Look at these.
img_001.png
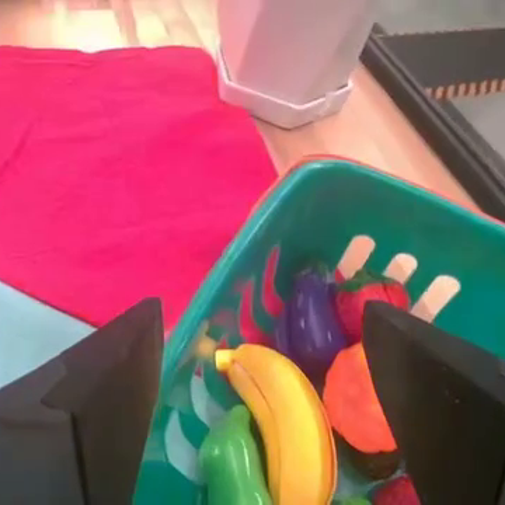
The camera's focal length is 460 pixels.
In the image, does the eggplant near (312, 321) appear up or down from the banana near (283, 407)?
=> Up
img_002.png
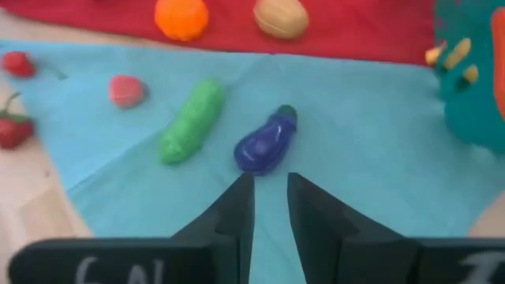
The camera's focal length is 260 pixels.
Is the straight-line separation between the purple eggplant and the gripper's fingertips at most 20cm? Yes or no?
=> Yes
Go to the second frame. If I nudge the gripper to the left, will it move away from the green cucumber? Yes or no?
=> No
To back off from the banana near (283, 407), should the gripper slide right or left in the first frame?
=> Left
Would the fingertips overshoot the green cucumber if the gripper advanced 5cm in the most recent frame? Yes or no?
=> No
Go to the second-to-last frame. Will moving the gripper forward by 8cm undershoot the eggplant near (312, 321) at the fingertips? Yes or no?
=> Yes
